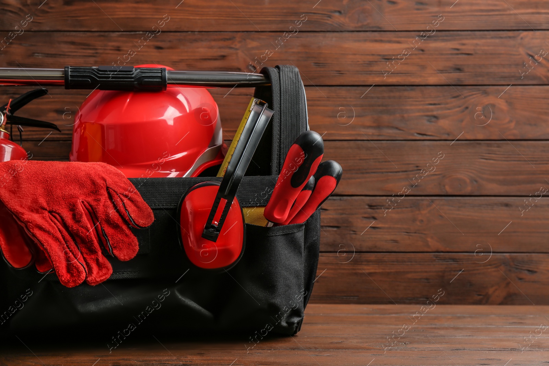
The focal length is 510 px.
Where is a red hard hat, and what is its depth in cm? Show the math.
Location: (150, 131)
Opposite edges: (74, 129), (221, 132)
Span in pixels = sqrt((221 - 74)^2 + (132 - 129)^2) = 147 px
Real span: about 21.4 cm
Depth = focal length * real span / span in pixels = 510 * 21.4 / 147 = 74.2 cm
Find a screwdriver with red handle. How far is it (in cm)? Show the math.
Location: (294, 174)
Opposite edges: (270, 222), (316, 132)
Span in pixels = sqrt((316 - 270)^2 + (222 - 132)^2) = 101 px
Real span: about 12.2 cm
Depth = focal length * real span / span in pixels = 510 * 12.2 / 101 = 61.6 cm
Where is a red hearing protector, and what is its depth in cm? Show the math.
Location: (222, 204)
Opposite edges: (199, 267), (259, 100)
Span in pixels = sqrt((259 - 199)^2 + (267 - 100)^2) = 177 px
Real span: about 21.7 cm
Depth = focal length * real span / span in pixels = 510 * 21.7 / 177 = 62.5 cm
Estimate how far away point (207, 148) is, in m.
0.778
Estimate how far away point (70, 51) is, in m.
1.013
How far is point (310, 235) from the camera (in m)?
0.751
